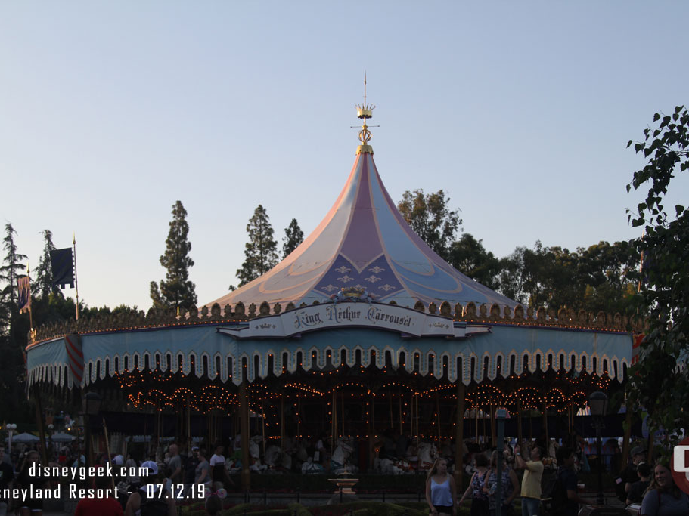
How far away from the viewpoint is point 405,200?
2284 inches

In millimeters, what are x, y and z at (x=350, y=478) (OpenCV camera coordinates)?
(143, 5224, 23047)

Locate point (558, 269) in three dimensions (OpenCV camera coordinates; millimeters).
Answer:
(14429, 765, 65518)

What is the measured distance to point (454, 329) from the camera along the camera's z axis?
24.0m

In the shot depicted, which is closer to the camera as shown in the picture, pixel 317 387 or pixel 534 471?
pixel 534 471

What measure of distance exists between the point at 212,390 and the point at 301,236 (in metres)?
36.8

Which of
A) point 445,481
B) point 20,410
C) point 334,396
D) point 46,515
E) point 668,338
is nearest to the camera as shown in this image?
point 668,338

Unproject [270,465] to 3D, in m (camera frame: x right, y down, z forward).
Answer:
(-2.01, 5.63, 26.48)

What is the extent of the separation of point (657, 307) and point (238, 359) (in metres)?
14.6

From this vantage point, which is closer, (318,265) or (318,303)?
(318,303)

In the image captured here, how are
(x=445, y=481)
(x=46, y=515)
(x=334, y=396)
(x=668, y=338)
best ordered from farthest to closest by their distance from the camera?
1. (x=334, y=396)
2. (x=46, y=515)
3. (x=445, y=481)
4. (x=668, y=338)

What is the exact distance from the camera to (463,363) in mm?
24200

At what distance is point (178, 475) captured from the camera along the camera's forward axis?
1791 cm

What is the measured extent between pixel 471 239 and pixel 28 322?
29699 millimetres

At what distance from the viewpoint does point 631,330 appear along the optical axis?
86.1 ft

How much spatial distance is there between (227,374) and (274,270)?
6369mm

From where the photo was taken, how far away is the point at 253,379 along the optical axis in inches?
948

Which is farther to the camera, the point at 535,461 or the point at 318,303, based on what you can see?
the point at 318,303

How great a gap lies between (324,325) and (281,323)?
109cm

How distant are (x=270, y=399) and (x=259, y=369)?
565 centimetres

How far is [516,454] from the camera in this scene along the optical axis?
14.0 m

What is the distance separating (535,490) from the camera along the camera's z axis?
43.9ft

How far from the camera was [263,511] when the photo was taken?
17.6 metres
